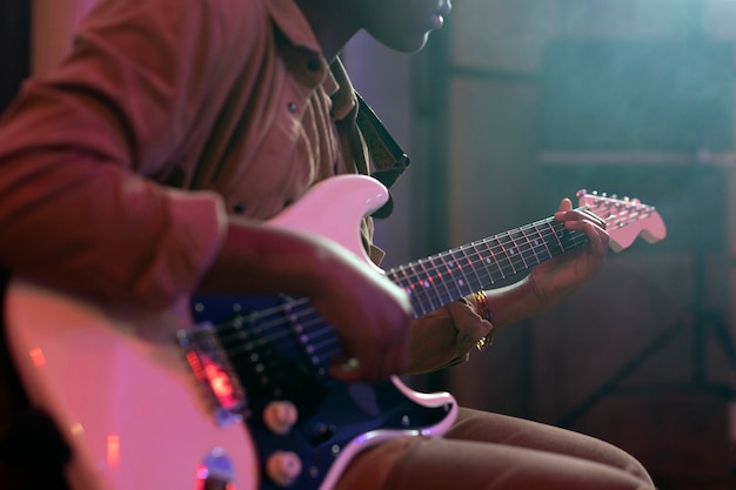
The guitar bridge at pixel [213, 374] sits 90 cm from the camera.
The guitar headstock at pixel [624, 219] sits 145 cm from the camera.
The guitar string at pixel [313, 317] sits 97 cm from the camera.
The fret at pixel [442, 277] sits 112 cm from the camera.
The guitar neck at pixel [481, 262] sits 119 cm from the camera.
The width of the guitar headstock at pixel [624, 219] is 7 cm.
